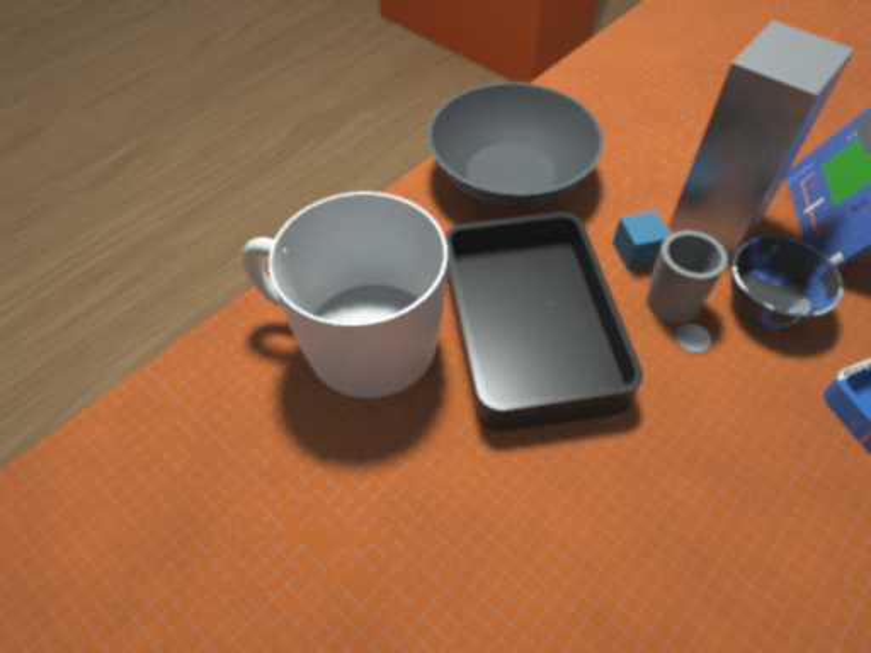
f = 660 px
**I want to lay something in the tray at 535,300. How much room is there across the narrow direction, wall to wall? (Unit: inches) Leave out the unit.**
3.3

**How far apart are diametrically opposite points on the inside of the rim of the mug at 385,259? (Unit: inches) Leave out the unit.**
3.5

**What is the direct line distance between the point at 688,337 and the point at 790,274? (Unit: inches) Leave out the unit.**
3.4

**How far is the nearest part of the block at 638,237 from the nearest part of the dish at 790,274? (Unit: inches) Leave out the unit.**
1.5

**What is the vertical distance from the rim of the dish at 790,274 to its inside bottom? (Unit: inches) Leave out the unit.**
0.9

